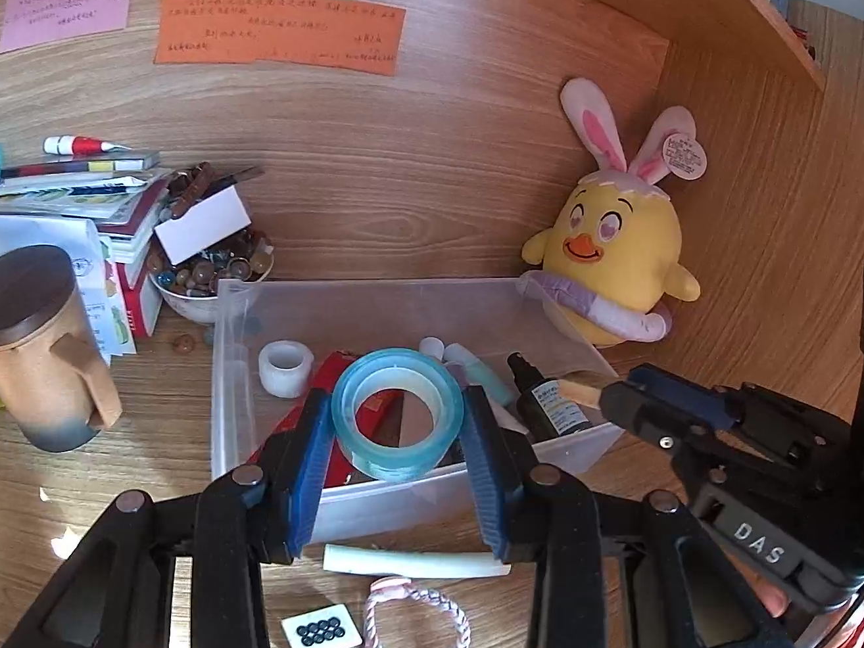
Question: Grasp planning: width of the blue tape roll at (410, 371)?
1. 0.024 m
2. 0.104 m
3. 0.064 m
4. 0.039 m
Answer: 4

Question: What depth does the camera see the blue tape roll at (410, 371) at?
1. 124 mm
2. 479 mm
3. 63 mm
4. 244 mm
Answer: 1

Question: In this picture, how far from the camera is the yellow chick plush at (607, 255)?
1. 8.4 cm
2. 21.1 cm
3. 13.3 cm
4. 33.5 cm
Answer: 4

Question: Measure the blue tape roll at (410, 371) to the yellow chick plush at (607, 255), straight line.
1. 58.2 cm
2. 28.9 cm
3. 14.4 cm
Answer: 2

